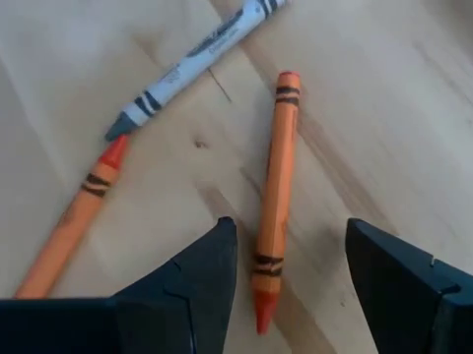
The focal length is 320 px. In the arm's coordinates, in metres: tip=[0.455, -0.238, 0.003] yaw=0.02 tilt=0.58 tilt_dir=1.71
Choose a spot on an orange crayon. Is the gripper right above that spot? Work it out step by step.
Orange crayon: pixel (273, 187)
Where the gripper would land: (297, 232)
Error right in the image ~ -0.008 m
Error up in the image ~ 0.015 m
Image right, in the arm's axes = (cos(yaw), sin(yaw)) = (cos(0.02), sin(0.02)) = (1.000, 0.020)
Image up, in the arm's axes = (-sin(yaw), cos(yaw)) = (-0.020, 1.000)
Move = error right * image right + error up * image up = -0.008 * (1.000, 0.020) + 0.015 * (-0.020, 1.000) = (-0.008, 0.015) m
Target = tip + move = (0.455, -0.238) + (-0.008, 0.015) = (0.447, -0.223) m
Distance to move = sqrt((-0.008)**2 + 0.015**2) = 0.017 m
Lined up (within 0.02 m)? 0.017 < 0.02, so yes
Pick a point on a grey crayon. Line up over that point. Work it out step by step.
Grey crayon: pixel (195, 62)
Where the gripper would land: (297, 232)
Error right in the image ~ -0.038 m
Error up in the image ~ 0.065 m
Image right, in the arm's axes = (cos(yaw), sin(yaw)) = (cos(0.02), sin(0.02)) = (1.000, 0.020)
Image up, in the arm's axes = (-sin(yaw), cos(yaw)) = (-0.020, 1.000)
Move = error right * image right + error up * image up = -0.038 * (1.000, 0.020) + 0.065 * (-0.020, 1.000) = (-0.039, 0.064) m
Target = tip + move = (0.455, -0.238) + (-0.039, 0.064) = (0.416, -0.174) m
Distance to move = sqrt((-0.039)**2 + 0.064**2) = 0.075 m
Lined up to begin with (within 0.02 m)? 0.075 >= 0.02, so no
